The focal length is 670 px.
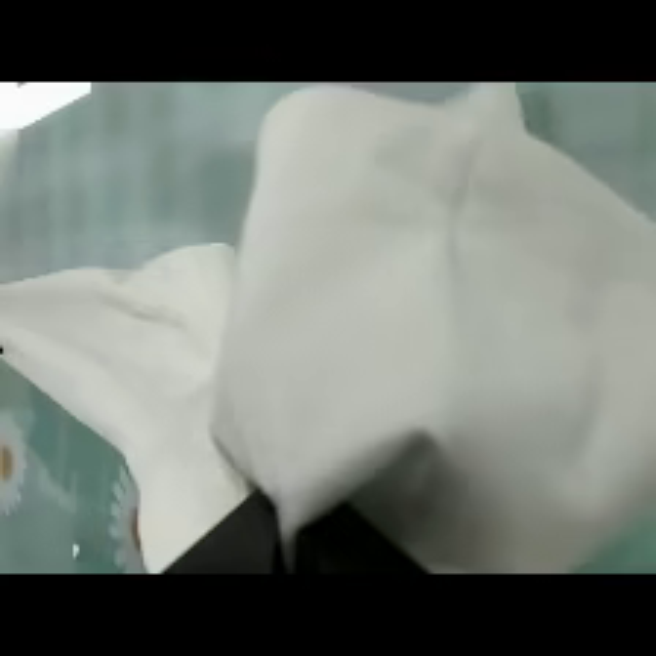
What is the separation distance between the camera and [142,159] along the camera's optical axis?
552 millimetres

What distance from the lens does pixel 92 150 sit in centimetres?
60.7

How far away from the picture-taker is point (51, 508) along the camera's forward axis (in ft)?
1.89

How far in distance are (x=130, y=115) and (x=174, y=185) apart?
84mm

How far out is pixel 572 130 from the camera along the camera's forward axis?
0.30 m

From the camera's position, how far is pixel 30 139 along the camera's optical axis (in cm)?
68.6

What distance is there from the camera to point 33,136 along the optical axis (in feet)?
2.24

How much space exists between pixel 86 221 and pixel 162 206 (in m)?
0.12

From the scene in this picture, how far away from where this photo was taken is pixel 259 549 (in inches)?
5.65

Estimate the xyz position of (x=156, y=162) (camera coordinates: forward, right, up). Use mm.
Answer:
(538, -102, 162)

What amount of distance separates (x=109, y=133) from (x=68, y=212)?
99 mm

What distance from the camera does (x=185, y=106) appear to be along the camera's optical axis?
0.50m

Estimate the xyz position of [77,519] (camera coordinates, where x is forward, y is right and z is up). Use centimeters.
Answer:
(54.7, -16.8, -12.6)

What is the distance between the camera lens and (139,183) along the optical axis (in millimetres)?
559

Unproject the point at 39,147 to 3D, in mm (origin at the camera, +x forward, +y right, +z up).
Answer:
(674, -245, 218)
